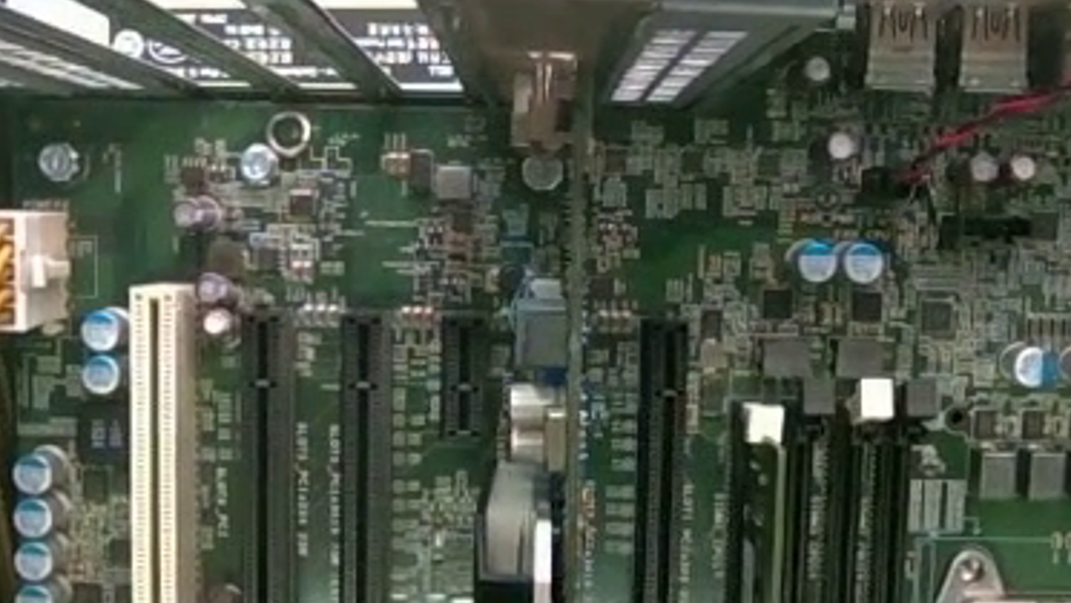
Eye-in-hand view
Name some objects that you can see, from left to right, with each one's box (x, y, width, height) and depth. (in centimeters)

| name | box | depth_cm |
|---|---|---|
| cylindrical capacitor | [11, 445, 61, 52] | 23.1 |
| cylindrical capacitor | [11, 491, 61, 49] | 23.0 |
| cylindrical capacitor | [78, 307, 51, 46] | 22.8 |
| cylindrical capacitor | [80, 353, 43, 43] | 22.9 |
| cylindrical capacitor | [787, 238, 51, 46] | 23.0 |
| cylindrical capacitor | [836, 238, 51, 46] | 23.0 |
| cylindrical capacitor | [999, 342, 52, 49] | 23.4 |

